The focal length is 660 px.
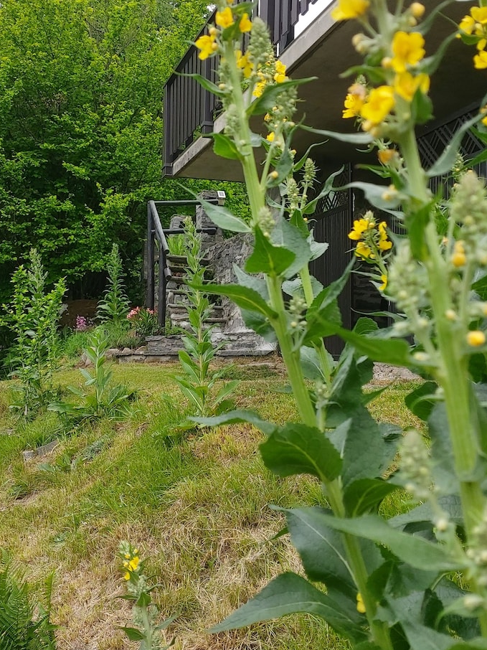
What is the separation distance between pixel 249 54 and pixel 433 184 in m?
4.48

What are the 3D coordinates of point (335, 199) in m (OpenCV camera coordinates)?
(1.01, -1.39, 7.20)

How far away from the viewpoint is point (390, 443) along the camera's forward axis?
945 millimetres

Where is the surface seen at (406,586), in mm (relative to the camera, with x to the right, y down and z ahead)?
(203, 326, 854)

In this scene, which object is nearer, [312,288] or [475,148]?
[312,288]

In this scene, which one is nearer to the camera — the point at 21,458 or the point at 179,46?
the point at 21,458

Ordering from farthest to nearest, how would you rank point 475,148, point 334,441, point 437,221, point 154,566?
point 475,148, point 154,566, point 437,221, point 334,441

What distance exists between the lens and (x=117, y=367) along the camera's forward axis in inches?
280

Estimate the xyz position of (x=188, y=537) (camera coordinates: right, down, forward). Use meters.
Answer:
(-0.26, 1.01, 3.18)

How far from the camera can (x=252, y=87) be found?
1.06 m

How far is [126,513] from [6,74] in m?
11.9

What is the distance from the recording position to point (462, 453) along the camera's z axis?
604mm

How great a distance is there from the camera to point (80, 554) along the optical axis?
3.59m

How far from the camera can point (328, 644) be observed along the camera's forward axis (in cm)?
222

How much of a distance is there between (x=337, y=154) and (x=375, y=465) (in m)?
6.86

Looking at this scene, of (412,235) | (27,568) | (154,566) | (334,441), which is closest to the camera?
(412,235)

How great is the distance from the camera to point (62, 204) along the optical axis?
13.2m

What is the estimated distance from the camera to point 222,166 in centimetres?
803

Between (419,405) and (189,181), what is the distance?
11680 mm

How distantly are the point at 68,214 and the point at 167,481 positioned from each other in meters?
11.1

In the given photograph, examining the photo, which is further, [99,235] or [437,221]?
[99,235]

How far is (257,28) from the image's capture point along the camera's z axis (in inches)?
41.2

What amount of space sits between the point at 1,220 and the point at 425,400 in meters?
13.4
